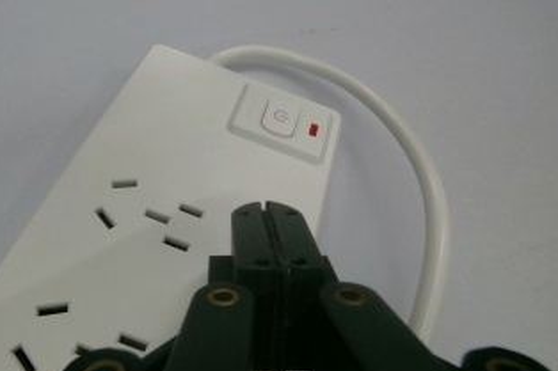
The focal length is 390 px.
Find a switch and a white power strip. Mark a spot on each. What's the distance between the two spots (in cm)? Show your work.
Switch: pixel (283, 110), depth: about 15.1 cm
White power strip: pixel (207, 142), depth: about 13.9 cm
Gap across the image: about 3.3 cm
Depth gap = 15.1 - 13.9 = 1.2 cm
Total distance = sqrt(gap across the image^2 + depth gap^2) = sqrt(3.3^2 + 1.2^2) = 3.5 cm
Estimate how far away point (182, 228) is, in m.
0.121
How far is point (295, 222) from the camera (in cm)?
9.4
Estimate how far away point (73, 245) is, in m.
0.112
